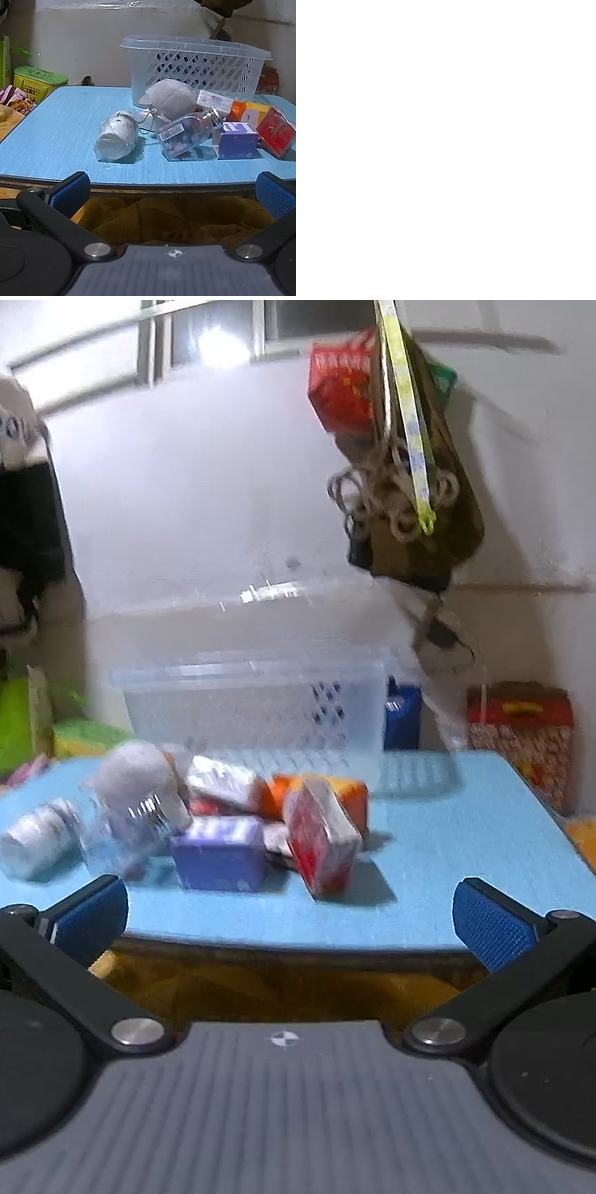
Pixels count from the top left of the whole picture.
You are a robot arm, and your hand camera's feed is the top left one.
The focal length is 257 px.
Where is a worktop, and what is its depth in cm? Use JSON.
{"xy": [59, 132], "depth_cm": 34.7}
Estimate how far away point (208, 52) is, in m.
0.414
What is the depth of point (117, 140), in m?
0.280
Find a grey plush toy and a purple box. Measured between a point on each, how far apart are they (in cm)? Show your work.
Grey plush toy: pixel (172, 98), depth ~ 32.5 cm
Purple box: pixel (238, 144), depth ~ 30.8 cm
Difference in the image plane ~ 9.9 cm
Depth difference = 32.5 - 30.8 = 1.7 cm
Total distance = sqrt(difference in the image plane**2 + depth difference**2) = sqrt(9.9**2 + 1.7**2) = 10.0 cm
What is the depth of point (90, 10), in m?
1.103
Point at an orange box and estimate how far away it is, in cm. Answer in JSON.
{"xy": [247, 110], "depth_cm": 37.5}
